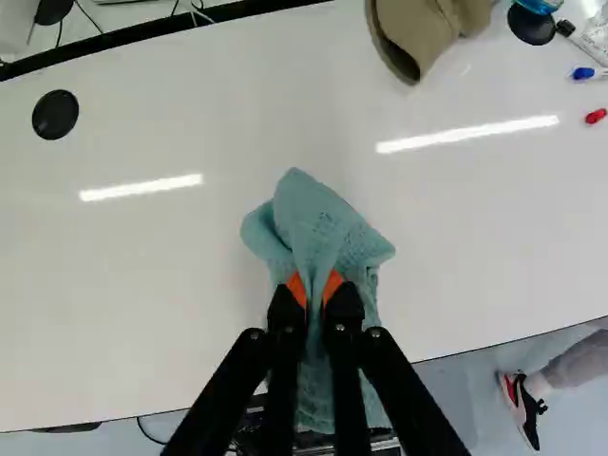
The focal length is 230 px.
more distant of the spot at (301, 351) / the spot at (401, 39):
The spot at (401, 39).
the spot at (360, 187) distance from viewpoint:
349 millimetres.
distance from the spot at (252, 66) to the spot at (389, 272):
390 millimetres.
